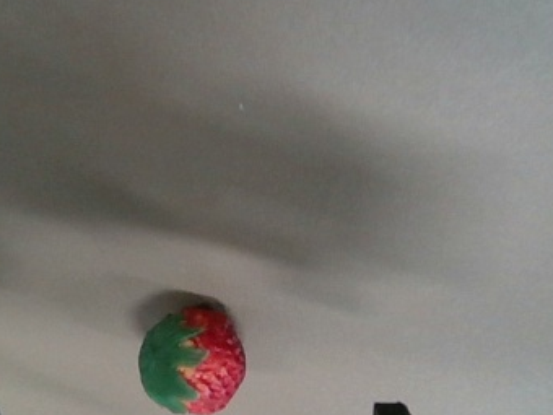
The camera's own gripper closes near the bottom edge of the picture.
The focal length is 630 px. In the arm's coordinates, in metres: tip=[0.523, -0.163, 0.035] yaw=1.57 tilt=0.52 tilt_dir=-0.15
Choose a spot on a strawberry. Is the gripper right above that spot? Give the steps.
Strawberry: at (191, 353)
Spot straight below the gripper: (205, 294)
Offset right in the image ≈ -0.003 m
Offset up in the image ≈ -0.009 m
Image right, in the arm's axes = (cos(yaw), sin(yaw)) = (cos(1.57), sin(1.57)) = (0.001, 1.000)
Image up, in the arm's axes = (-sin(yaw), cos(yaw)) = (-1.000, 0.001)
Move = offset right × image right + offset up × image up = -0.003 × (0.001, 1.000) + (-0.009) × (-1.000, 0.001) = (0.009, -0.003) m
New position = tip + move = (0.523, -0.163) + (0.009, -0.003) = (0.532, -0.166) m
Distance to move = √(0.009² + (-0.003)²) = 0.009 m
Lined up (within 0.02 m)? 0.009 < 0.02, so yes
